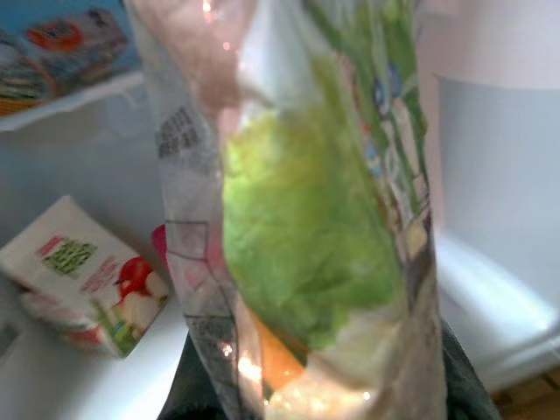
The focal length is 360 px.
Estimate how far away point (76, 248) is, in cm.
26.7
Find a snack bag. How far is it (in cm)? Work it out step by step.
Location: (88, 286)
Edge pixels: (22, 233), (142, 333)
Span in the image = sqrt((142 - 22)^2 + (333 - 233)^2) = 156 px
Physical span ≈ 11.5 cm
Depth = focal length * physical span / span in the image = 360 * 11.5 / 156 = 26.5 cm
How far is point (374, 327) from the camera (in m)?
0.059
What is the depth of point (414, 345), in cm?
6.2
